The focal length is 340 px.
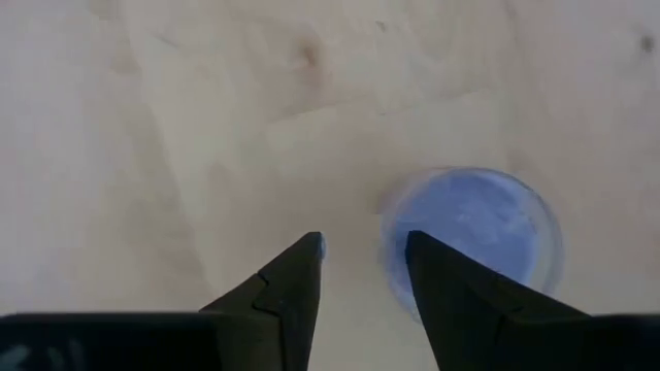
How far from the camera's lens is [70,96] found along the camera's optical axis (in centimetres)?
15.7

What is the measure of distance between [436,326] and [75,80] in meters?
0.185

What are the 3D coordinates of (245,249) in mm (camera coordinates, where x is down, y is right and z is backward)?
(29, -40, -155)

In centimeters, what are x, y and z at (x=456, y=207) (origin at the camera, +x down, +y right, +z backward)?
(0.8, 5.3, -14.1)

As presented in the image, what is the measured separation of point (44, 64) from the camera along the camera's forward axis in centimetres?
15.6

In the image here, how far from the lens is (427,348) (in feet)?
0.496

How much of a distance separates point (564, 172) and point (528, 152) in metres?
0.018

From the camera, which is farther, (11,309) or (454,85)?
(11,309)

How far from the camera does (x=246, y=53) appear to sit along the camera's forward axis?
0.485 feet

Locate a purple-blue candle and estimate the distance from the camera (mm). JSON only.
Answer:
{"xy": [474, 227], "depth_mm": 142}

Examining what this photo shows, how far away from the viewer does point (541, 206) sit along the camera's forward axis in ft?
0.467

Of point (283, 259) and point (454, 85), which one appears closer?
point (283, 259)

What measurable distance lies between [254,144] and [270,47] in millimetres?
43

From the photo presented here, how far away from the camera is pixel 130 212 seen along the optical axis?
159mm

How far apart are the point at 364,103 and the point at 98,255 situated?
0.147 meters

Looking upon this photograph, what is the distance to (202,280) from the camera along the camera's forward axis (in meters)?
0.158

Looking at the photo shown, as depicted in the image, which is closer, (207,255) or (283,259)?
(283,259)

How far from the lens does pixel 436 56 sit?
5.55 inches
